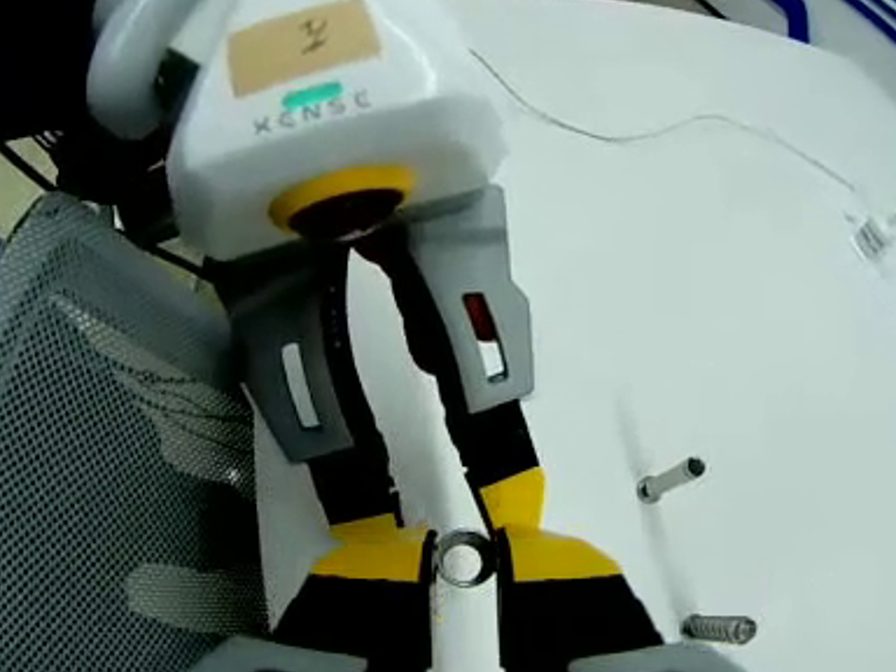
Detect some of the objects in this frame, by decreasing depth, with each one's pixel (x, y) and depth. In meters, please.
- silver metal cylinder: [649, 488]; 0.251 m
- silver metal cylinder: [717, 628]; 0.187 m

